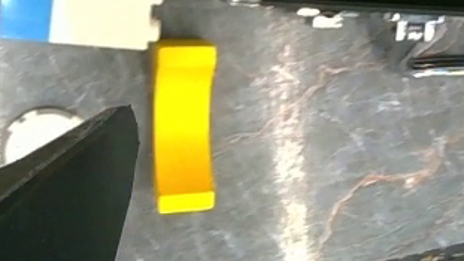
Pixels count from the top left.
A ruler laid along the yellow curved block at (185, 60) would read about 77 millimeters.
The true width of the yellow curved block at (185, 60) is 26 millimeters.
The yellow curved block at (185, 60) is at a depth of 283 millimeters.
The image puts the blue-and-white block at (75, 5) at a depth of 257 millimeters.
